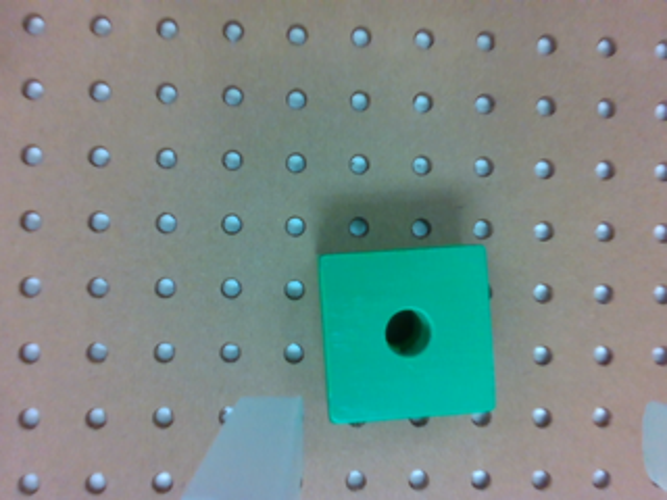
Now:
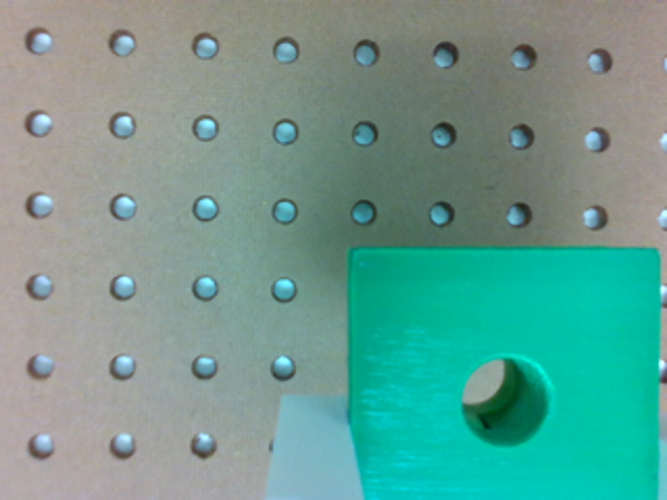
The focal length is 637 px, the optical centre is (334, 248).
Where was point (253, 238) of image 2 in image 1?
[270, 248]
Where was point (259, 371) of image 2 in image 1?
[274, 356]
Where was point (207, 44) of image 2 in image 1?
[234, 94]
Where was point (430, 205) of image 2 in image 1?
[412, 221]
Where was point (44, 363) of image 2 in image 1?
[100, 350]
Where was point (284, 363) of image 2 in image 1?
[294, 349]
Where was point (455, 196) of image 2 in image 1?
[432, 214]
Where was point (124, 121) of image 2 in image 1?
[167, 155]
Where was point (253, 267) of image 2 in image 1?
[269, 271]
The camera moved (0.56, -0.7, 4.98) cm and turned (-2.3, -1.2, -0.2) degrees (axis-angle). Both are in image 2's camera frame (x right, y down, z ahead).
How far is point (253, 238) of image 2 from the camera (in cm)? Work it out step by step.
In image 1: (270, 248)
Lens distortion: small
With the camera's turn undone = (270, 248) rotated by (2.3, 1.2, 0.2) degrees = (283, 222)
Disparity in x = 283 − 253 = 30 px
Pixels from centre = 283 − 334 = -51 px
Depth = (focal length × move right − pixels from centre × move ahead) / disparity = (637 × 0.56 − (-51) × 4.98) / 30 = (356.72 − (-253.98)) / 30 = 610.7 / 30 = 20.4 cm
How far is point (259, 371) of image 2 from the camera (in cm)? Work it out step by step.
In image 1: (274, 356)
Lens distortion: small
With the camera's turn undone = (274, 356) rotated by (2.3, 1.2, 0.2) degrees = (287, 330)
Disparity in y = 330 − 371 = -41 px
Pixels from centre = 330 − 248 = 82 px
Depth = (focal length × move down − pixels from centre × move ahead) / disparity = (637 × (-0.7) − 82 × 4.98) / (-41) = (-445.9 − 408.36) / (-41) = -854.26 / (-41) = 20.8 cm
